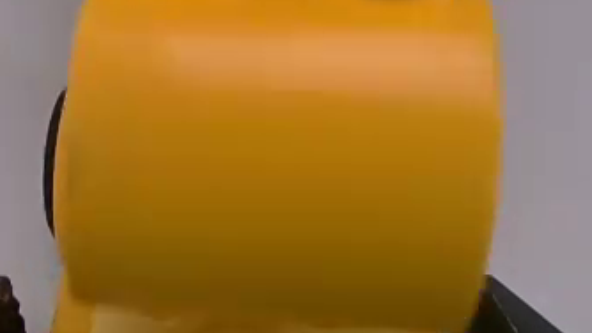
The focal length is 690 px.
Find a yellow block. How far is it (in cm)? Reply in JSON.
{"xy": [282, 128], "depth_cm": 5.1}
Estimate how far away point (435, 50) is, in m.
0.052
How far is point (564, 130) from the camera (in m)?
0.133
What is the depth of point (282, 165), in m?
0.052
